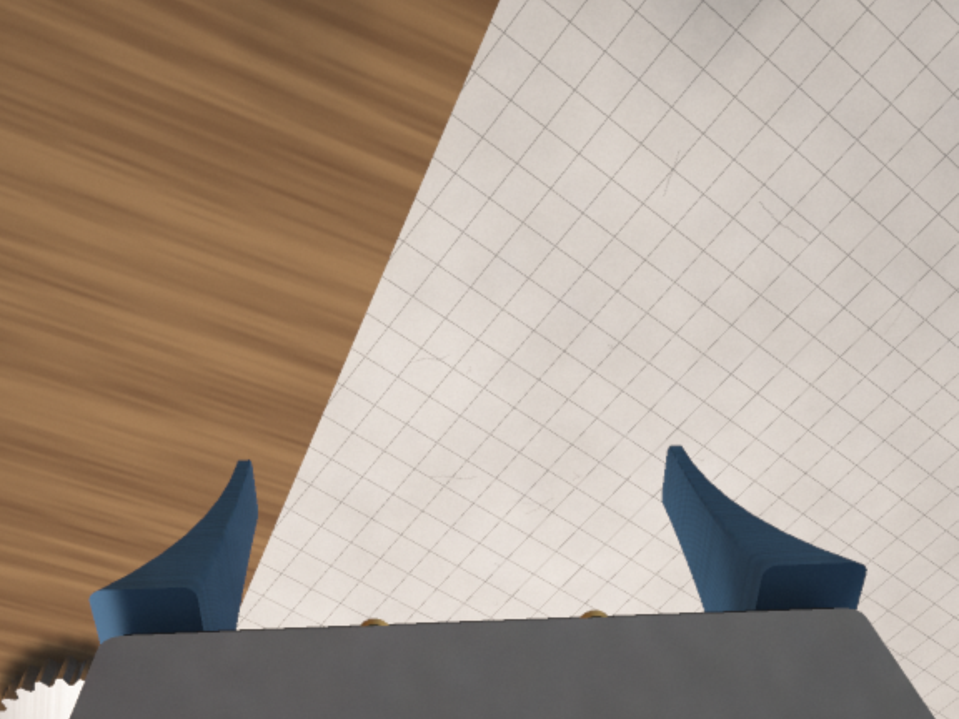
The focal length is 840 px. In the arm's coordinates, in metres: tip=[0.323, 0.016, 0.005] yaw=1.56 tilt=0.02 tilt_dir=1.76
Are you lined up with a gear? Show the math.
Gear: at (40, 699)
Where the gripper would land: (437, 328)
Gap right in the image ≈ -0.143 m
Gap up in the image ≈ -0.131 m
Image right, in the arm's axes = (cos(yaw), sin(yaw)) = (cos(1.56), sin(1.56)) = (0.011, 1.000)
Image up, in the arm's axes = (-sin(yaw), cos(yaw)) = (-1.000, 0.011)
Move = gap right × image right + gap up × image up = -0.143 × (0.011, 1.000) + (-0.131) × (-1.000, 0.011) = (0.129, -0.144) m
Goal = tip + move = (0.323, 0.016) + (0.129, -0.144) = (0.452, -0.128) m
Length of the move = √(0.129² + (-0.144)²) = 0.193 m
Lined up (within 0.02 m)? 0.193 ≥ 0.02, so no
